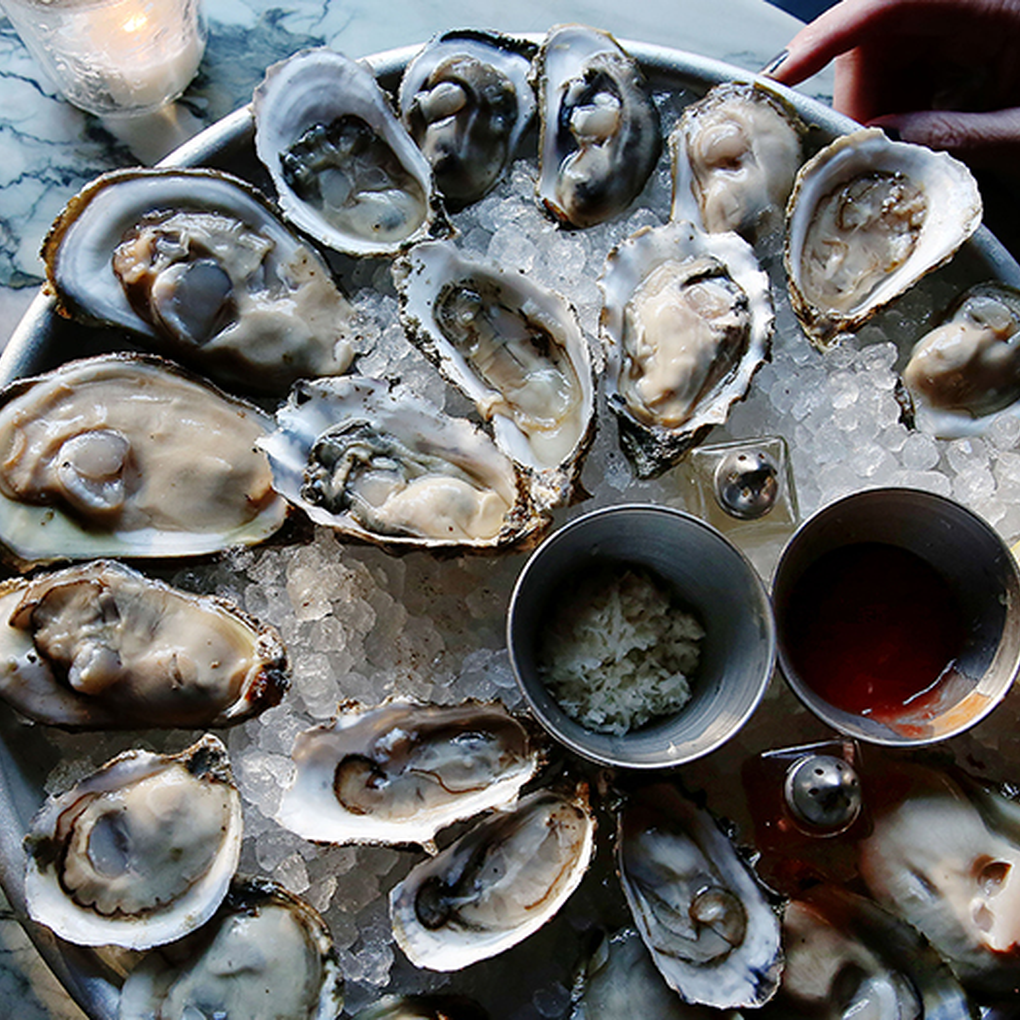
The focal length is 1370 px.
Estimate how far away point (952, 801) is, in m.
0.372
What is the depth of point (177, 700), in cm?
37.6
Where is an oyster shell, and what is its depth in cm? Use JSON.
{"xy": [115, 467], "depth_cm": 38.7}
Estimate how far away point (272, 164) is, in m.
0.414
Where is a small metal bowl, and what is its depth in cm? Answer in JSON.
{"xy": [690, 585], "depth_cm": 36.9}
